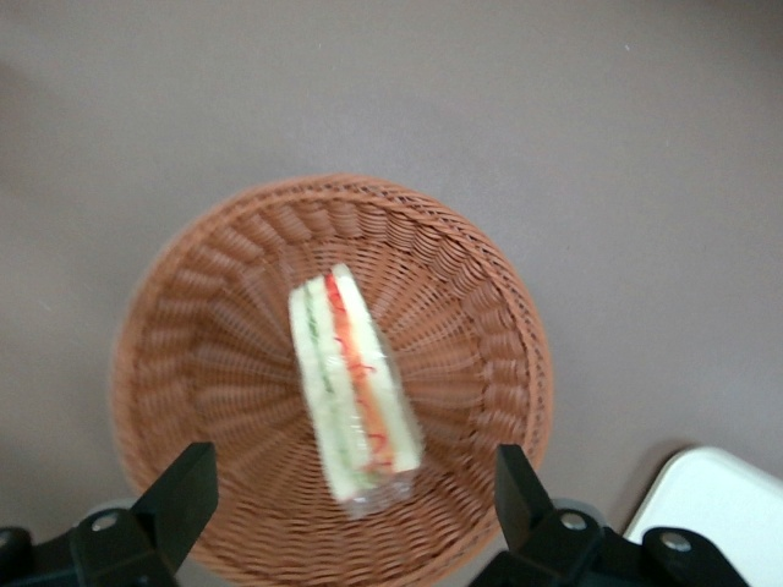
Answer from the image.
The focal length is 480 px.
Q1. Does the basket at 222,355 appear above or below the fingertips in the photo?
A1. Above

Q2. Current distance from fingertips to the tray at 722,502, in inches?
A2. 14.6

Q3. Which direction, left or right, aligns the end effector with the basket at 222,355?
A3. left

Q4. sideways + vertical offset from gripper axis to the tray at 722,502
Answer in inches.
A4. right by 11.0, down by 5.8

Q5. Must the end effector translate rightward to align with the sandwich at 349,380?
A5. No

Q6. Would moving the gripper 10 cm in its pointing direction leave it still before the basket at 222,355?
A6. Yes

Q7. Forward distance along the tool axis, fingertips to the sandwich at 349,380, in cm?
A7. 10.1

